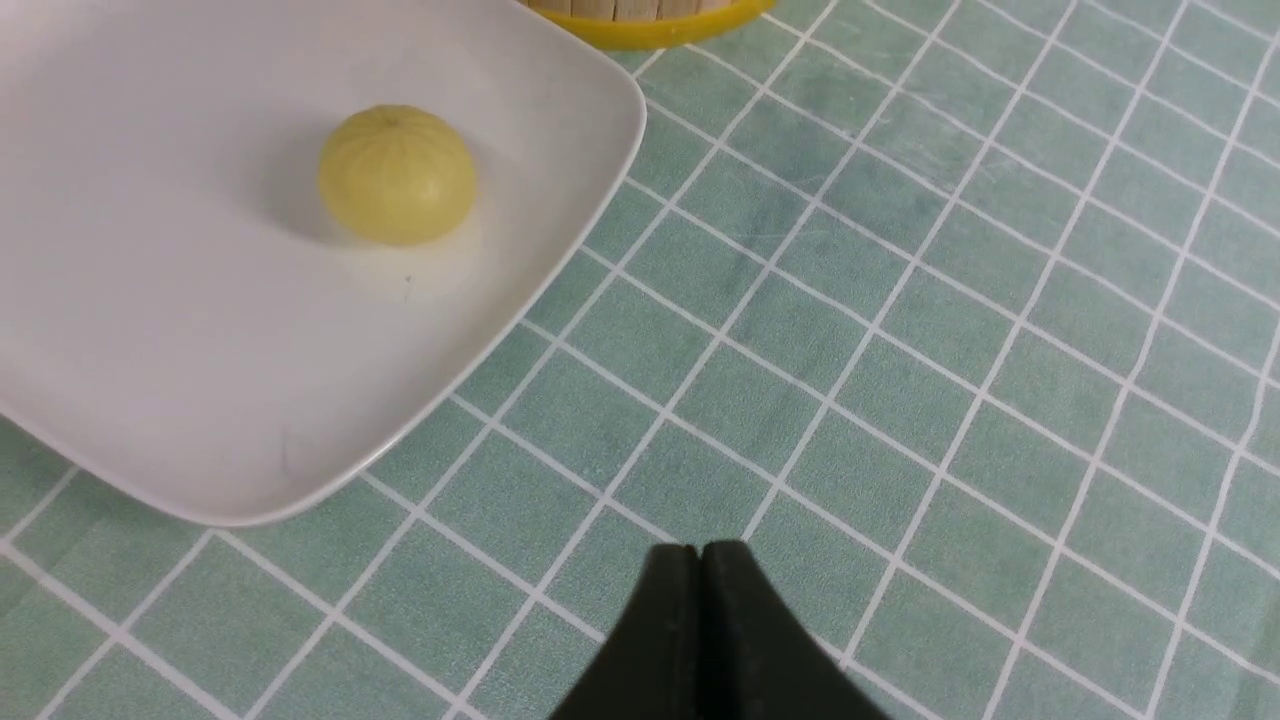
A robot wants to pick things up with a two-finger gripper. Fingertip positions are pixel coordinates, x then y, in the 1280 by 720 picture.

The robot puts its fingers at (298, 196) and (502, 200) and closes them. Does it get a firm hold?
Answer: Yes

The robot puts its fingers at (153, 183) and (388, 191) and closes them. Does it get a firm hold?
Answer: No

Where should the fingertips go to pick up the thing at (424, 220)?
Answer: [[297, 215], [503, 176]]

